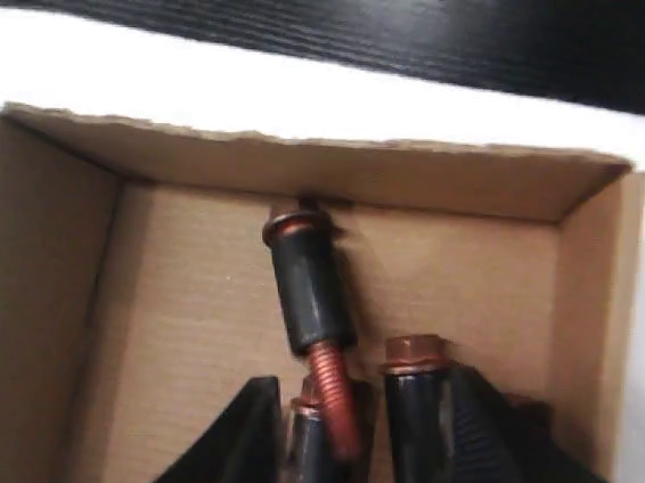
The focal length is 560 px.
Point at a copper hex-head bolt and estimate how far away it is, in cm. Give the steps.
Pixel: (299, 236)
Opposite edges: (288, 341), (354, 325)
Apparent size = √((354 - 288)² + (341 - 325)²) = 68 px
Physical size ≈ 1.7 cm
Distance from the camera = focal length × physical size / apparent size = 560 × 1.7 / 68 = 14.0 cm
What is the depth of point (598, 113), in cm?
17.2
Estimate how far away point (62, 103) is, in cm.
19.4
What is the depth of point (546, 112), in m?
0.17
